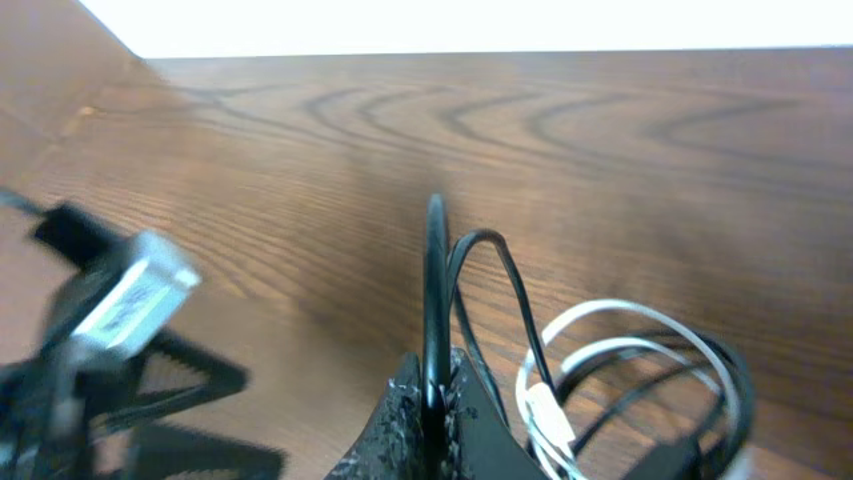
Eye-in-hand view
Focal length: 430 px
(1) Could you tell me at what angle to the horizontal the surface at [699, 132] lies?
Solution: about 0°
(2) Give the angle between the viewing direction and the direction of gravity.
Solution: about 35°
